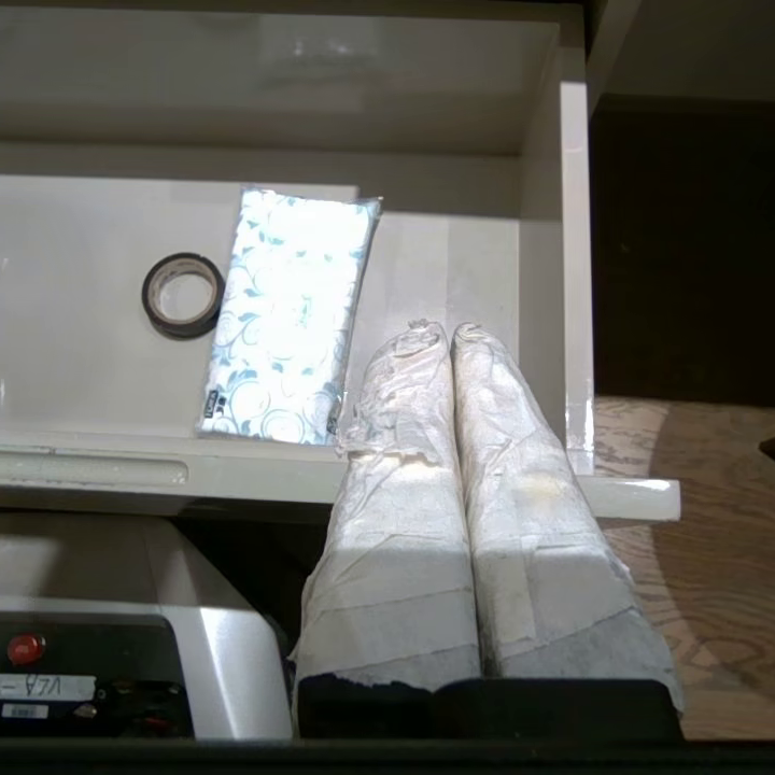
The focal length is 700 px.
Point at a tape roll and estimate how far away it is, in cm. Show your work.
Location: (185, 265)
Opposite edges: (172, 337), (191, 253)
Size in pixels = sqrt((191 - 172)^2 + (337 - 253)^2) = 86 px
True size: about 6.9 cm
Distance from the camera = focal length * true size / size in pixels = 700 * 6.9 / 86 = 56.2 cm
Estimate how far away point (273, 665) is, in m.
0.62
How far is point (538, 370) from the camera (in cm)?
45.0
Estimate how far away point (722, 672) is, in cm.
82.9
